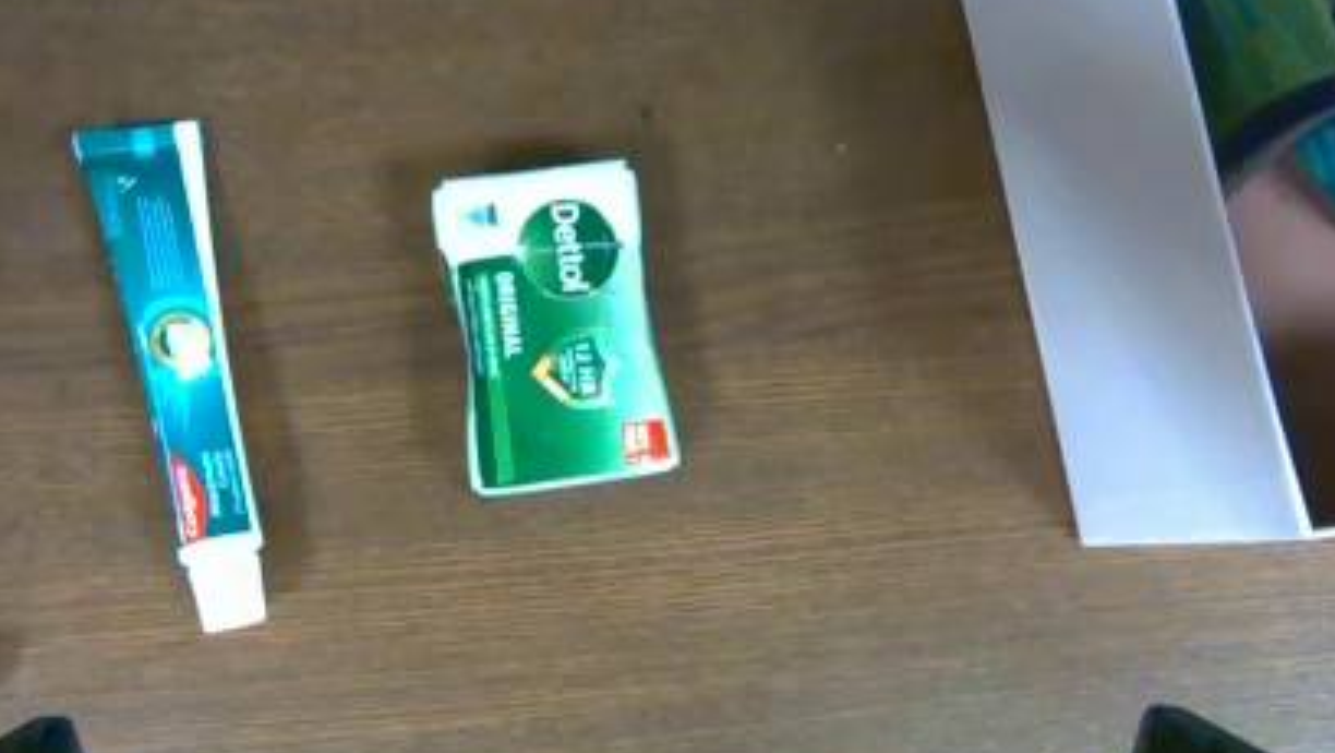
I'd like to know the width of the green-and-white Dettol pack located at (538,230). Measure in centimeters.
The breadth of the green-and-white Dettol pack located at (538,230) is about 4.9 centimeters.
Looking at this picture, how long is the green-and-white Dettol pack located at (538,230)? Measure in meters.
The overall length of the green-and-white Dettol pack located at (538,230) works out to 0.085 meters.
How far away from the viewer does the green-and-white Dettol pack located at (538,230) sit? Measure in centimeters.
The green-and-white Dettol pack located at (538,230) lies at roughly 28.6 centimeters from the camera.
